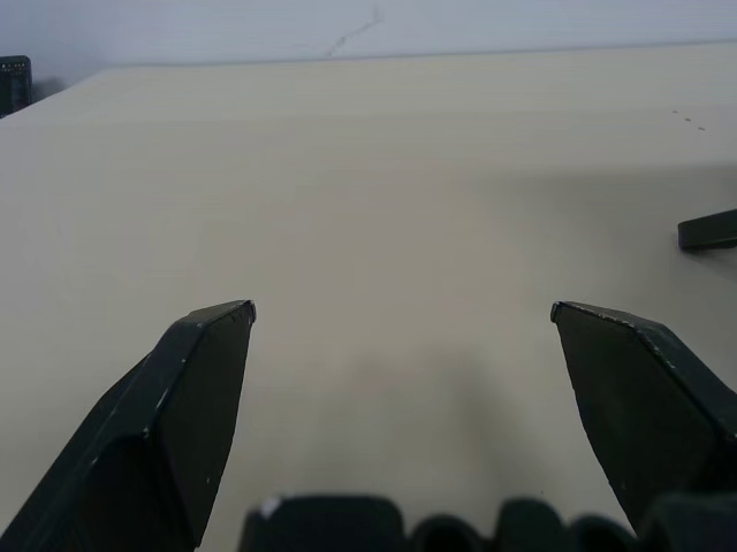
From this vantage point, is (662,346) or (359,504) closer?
(359,504)

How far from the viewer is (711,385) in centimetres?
6.4

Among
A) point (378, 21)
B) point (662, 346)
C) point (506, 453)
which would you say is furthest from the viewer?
point (378, 21)

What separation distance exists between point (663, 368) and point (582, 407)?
25 mm

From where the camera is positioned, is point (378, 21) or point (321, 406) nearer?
point (321, 406)

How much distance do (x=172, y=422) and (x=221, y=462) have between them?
21mm

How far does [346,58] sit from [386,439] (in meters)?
0.459

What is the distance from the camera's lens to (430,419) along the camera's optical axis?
0.119 metres

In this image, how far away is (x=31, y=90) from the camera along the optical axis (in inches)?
20.27

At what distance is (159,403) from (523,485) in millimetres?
77

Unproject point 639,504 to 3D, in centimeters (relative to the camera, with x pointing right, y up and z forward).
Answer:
(4.4, -3.7, 7.2)

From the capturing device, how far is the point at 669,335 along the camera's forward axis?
0.242 ft

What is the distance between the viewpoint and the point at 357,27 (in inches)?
18.62

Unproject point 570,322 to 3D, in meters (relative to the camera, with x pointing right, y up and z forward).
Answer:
(0.043, -0.010, 0.096)

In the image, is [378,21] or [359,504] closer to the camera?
[359,504]

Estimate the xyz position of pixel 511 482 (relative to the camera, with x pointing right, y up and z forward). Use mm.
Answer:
(32, -45, 100)

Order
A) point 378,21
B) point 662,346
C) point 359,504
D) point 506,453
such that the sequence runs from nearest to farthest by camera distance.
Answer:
1. point 359,504
2. point 662,346
3. point 506,453
4. point 378,21

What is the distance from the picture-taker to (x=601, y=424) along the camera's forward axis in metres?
0.083

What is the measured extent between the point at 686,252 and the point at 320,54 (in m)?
0.421

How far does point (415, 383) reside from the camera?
0.127m

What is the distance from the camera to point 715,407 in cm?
6.1

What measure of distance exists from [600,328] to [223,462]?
0.074 metres

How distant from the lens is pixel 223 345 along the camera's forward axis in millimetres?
82
